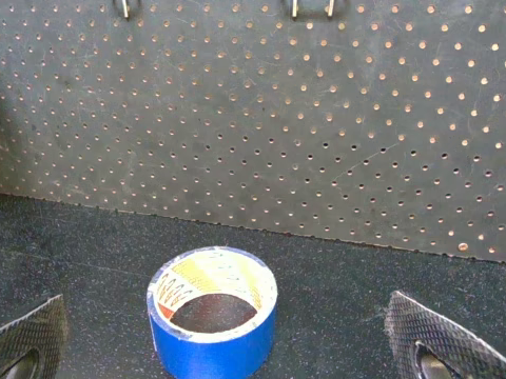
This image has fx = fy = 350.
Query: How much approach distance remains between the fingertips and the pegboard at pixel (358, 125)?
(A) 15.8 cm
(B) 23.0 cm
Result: (B)
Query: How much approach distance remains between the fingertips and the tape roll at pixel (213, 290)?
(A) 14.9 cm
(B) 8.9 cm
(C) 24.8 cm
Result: (A)
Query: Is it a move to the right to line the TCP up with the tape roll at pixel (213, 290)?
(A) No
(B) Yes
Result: (A)
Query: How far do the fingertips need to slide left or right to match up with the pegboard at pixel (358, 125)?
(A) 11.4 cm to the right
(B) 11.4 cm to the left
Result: (A)
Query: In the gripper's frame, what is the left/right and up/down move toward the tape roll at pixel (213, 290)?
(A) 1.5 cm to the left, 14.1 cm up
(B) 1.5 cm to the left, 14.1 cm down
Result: (B)
